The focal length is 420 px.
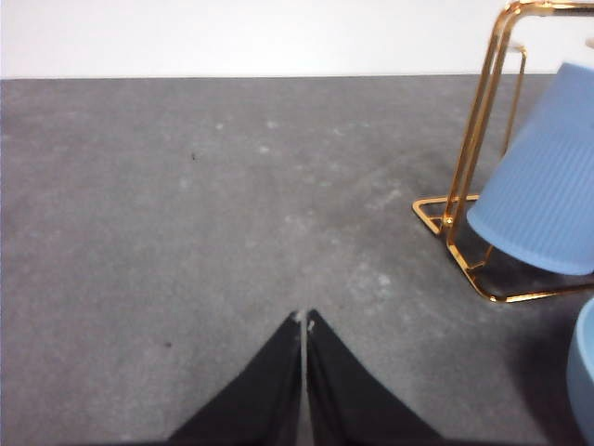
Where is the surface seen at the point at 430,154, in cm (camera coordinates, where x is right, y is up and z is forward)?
(14.6, 7.9, 48.8)

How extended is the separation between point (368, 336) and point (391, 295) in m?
0.043

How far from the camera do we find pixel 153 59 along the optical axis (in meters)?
0.667

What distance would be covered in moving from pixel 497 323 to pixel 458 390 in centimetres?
6.5

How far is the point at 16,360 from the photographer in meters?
0.244

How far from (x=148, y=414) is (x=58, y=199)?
24.7cm

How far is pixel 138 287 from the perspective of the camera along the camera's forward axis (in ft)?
0.968

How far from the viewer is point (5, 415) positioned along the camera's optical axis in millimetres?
216

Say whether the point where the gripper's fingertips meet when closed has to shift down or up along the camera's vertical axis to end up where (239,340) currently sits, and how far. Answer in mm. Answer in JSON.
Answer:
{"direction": "down", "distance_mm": 43}

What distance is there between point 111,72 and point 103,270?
0.480 meters

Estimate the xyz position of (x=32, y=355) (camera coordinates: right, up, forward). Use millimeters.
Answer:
(-158, -77, 247)

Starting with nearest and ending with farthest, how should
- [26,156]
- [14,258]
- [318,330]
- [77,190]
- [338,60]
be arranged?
[318,330], [14,258], [77,190], [26,156], [338,60]

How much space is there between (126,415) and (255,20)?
60.3 centimetres

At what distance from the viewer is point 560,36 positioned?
2.482 ft

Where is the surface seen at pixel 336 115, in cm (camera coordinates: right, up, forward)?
(4.4, 14.7, 57.6)

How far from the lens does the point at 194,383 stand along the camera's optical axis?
0.774 ft

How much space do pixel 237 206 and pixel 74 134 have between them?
253mm

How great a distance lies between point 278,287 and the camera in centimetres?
30.0

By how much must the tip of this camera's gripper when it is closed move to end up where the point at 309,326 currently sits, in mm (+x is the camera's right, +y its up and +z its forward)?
(0, 2, -12)

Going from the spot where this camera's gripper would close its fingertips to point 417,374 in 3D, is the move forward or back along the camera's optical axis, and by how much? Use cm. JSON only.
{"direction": "forward", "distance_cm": 12.3}

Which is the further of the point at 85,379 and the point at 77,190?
the point at 77,190

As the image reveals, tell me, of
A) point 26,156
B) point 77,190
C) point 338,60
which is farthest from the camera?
point 338,60

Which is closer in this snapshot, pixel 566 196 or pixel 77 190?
pixel 566 196

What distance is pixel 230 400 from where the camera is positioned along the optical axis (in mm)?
78

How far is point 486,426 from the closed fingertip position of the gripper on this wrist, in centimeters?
15.7

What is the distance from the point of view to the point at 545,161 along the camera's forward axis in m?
0.243

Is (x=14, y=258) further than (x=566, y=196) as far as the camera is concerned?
Yes
